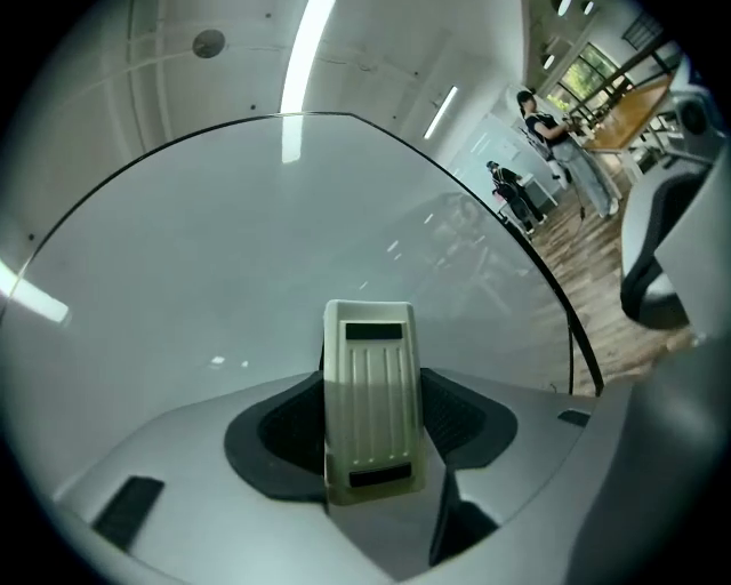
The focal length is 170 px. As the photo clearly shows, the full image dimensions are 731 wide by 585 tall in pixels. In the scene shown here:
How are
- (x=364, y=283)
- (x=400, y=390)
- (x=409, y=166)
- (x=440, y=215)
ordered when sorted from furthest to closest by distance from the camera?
(x=409, y=166), (x=440, y=215), (x=364, y=283), (x=400, y=390)

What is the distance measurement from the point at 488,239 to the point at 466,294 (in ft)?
0.60

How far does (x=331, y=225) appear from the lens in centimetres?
17.9

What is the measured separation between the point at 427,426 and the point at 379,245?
0.544 ft

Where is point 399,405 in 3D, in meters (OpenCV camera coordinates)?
(0.017, 0.059, 0.078)

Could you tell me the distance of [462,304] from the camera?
0.19 meters

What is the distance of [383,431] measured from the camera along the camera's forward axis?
0.07 metres

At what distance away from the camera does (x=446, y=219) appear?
0.856 feet

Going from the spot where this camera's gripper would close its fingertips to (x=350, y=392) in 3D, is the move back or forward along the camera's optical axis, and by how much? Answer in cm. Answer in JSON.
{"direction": "back", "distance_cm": 3.3}

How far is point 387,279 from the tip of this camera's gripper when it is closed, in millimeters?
89

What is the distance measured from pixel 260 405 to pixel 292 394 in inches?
0.54

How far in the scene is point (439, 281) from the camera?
19.1 cm

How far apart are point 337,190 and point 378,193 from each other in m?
0.06

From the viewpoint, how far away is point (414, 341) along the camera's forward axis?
0.09 metres

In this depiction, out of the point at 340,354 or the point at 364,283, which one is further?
the point at 364,283

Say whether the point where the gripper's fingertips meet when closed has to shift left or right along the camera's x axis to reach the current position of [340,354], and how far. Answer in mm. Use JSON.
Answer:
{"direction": "left", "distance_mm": 21}

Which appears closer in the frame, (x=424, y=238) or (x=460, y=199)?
(x=424, y=238)

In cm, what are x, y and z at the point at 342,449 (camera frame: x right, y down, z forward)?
(-1.2, 7.8, 6.6)

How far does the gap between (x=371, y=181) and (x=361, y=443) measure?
0.991ft

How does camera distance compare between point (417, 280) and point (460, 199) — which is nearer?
point (417, 280)

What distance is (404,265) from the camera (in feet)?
0.60

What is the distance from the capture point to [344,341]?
8.7 centimetres

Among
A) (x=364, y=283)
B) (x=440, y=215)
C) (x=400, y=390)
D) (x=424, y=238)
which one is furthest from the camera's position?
(x=440, y=215)

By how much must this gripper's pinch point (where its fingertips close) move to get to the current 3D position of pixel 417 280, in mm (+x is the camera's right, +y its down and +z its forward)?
(47, -64, 71)

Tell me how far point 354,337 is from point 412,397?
0.04 meters

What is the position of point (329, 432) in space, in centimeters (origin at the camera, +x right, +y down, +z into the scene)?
(-1.8, 7.0, 7.0)

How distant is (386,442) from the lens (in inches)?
2.75
